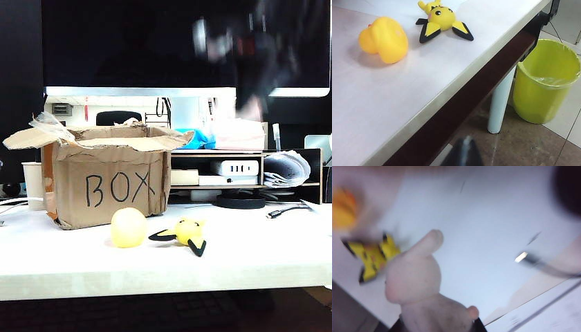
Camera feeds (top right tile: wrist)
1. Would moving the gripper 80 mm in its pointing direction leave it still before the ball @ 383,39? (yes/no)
Yes
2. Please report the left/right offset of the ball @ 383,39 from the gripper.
Left by 3.8 in
